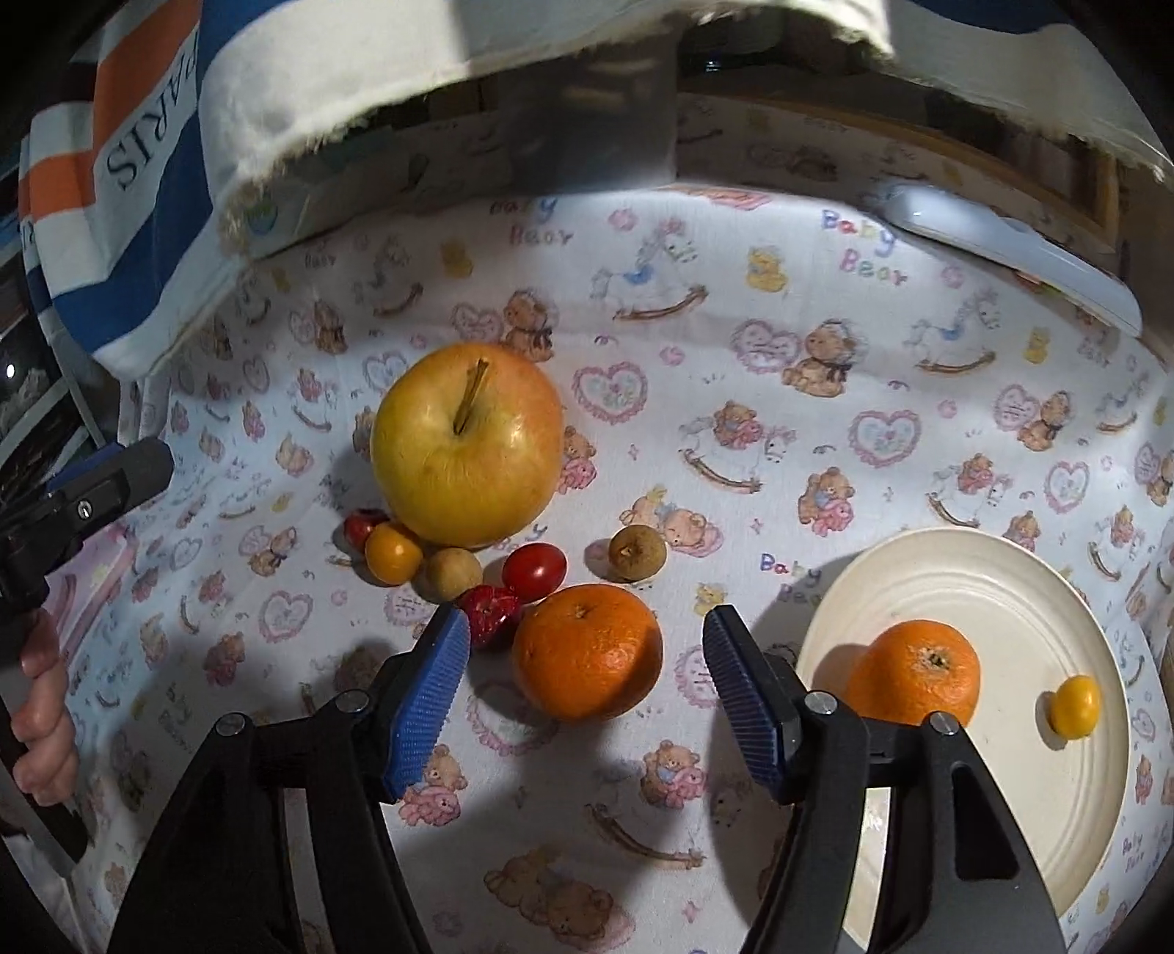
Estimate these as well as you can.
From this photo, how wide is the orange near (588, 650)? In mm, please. 47 mm, roughly.
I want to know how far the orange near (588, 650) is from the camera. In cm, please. Roughly 12.6 cm.
